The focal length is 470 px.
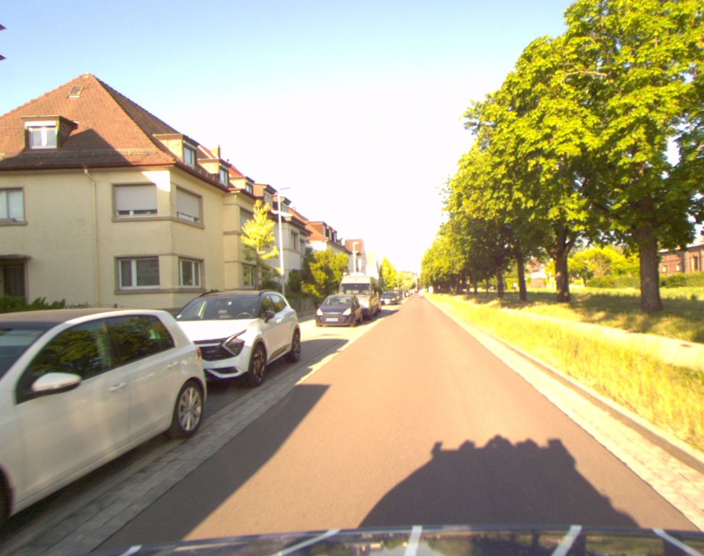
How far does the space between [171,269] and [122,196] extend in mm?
3700

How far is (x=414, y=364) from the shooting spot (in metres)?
9.98

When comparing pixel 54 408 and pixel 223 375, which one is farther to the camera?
pixel 223 375

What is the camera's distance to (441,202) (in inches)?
1450

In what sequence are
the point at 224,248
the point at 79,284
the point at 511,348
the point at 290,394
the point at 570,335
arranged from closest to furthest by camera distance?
the point at 290,394, the point at 570,335, the point at 511,348, the point at 79,284, the point at 224,248

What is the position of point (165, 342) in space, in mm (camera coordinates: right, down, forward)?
(-1997, 724, 5497)

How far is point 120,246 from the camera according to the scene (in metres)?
21.0

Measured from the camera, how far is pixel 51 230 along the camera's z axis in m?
21.4

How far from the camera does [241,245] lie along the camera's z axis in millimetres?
26204

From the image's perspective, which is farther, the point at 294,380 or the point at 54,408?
the point at 294,380

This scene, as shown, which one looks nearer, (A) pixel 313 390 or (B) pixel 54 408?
(B) pixel 54 408

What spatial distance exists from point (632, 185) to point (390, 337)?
9408mm

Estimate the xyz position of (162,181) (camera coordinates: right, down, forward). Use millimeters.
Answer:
(-7548, -3918, 20766)

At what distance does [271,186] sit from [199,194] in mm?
12982

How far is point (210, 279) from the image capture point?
2406cm

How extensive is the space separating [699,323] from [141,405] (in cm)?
1154

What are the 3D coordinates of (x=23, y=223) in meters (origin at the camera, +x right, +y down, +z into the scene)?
(-13.25, -2.21, 21.58)

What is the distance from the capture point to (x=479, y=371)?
8.26 m

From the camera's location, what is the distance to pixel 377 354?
40.1 feet

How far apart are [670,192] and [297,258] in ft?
94.4

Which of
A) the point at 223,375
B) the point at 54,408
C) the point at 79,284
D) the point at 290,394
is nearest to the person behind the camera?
the point at 54,408

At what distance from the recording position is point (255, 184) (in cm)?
3562

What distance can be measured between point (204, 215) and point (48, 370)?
67.8 ft
